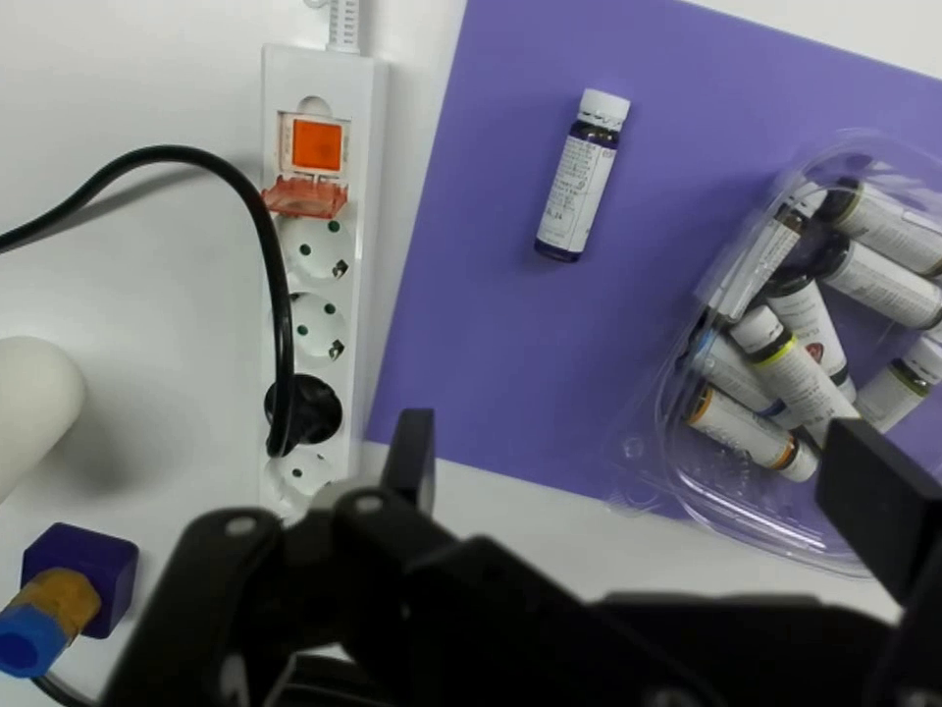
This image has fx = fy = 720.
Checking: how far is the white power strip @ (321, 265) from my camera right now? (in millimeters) approx. 348 mm
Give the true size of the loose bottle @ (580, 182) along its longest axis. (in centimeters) approx. 7.7 cm
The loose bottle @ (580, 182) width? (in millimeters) approx. 24 mm
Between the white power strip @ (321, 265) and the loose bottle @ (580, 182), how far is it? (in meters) approx. 0.130 m
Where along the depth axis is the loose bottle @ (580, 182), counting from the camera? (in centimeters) approx. 33.4 cm
